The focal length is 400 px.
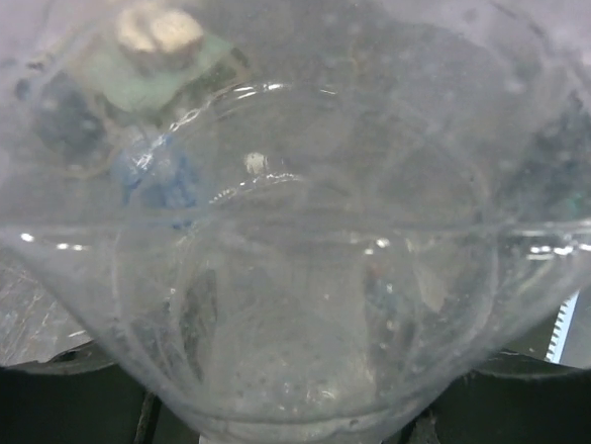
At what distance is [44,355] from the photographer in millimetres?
408

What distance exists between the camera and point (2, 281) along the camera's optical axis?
443 mm

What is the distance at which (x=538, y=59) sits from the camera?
64.8 centimetres

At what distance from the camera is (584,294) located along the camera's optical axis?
482mm

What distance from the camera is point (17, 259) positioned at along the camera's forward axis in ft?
1.505

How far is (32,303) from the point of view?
0.433 m

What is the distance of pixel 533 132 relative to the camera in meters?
0.632

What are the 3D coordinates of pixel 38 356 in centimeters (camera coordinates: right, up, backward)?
(-26.9, -14.1, -40.7)

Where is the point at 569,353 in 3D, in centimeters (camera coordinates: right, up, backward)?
(31.5, -15.1, -44.5)

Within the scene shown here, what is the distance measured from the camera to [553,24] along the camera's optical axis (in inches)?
25.77

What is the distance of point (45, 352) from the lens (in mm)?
410
